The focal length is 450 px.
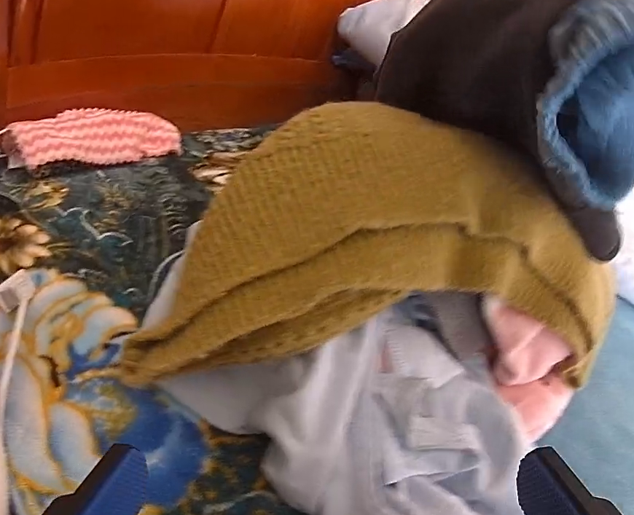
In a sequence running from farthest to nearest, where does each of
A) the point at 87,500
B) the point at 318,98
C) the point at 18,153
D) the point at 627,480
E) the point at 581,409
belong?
1. the point at 318,98
2. the point at 18,153
3. the point at 581,409
4. the point at 627,480
5. the point at 87,500

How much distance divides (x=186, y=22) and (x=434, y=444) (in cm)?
54.6

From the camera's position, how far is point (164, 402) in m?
0.23

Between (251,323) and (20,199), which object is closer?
(251,323)

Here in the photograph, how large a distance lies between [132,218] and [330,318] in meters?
0.25

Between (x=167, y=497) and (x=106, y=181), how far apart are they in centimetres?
32.5

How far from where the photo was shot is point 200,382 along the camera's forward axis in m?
0.23

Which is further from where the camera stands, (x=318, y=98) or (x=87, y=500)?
(x=318, y=98)

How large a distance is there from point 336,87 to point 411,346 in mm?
674

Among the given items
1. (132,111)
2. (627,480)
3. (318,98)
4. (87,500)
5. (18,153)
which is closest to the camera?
(87,500)

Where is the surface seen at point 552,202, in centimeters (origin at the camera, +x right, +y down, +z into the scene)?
(10.7, -2.8, 18.5)

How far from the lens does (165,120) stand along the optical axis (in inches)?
20.13

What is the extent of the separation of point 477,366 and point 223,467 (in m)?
0.15

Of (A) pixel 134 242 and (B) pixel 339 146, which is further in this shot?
(A) pixel 134 242

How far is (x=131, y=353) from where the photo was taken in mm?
193

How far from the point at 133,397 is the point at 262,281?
11.2 cm

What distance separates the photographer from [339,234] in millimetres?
173

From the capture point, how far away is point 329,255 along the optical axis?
0.17 meters

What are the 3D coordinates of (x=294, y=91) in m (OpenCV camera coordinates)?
(-0.039, -0.280, 0.715)

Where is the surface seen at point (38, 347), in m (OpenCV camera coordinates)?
(-0.167, 0.049, 0.226)

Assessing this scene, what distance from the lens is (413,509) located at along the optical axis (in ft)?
0.54

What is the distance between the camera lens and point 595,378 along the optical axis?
37.1cm

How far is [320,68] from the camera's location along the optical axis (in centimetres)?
73.1
